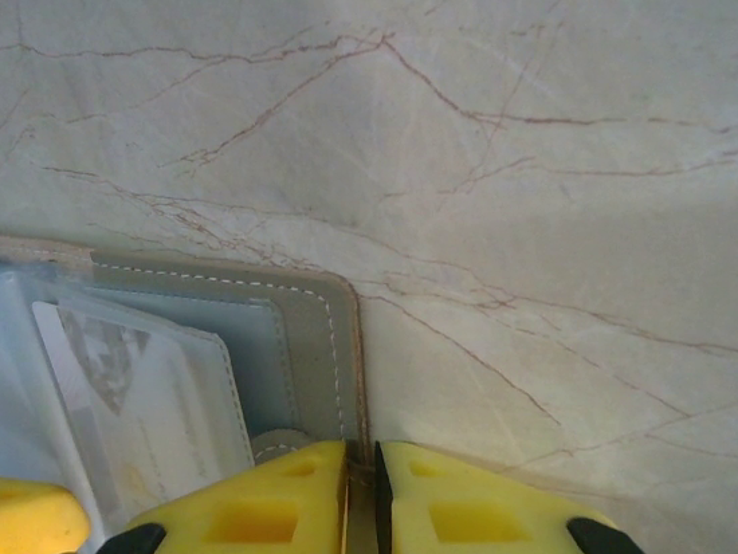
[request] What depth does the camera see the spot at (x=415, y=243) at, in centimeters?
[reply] 8 cm.
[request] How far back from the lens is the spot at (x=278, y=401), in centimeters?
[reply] Its depth is about 10 cm.
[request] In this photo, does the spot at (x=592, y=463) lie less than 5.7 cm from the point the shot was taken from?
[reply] no
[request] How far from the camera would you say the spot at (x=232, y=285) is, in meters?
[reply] 0.09 m from the camera.
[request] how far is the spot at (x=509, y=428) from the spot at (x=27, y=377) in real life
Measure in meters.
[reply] The distance is about 0.11 m.
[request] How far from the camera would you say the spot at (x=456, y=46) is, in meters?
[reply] About 0.06 m from the camera.
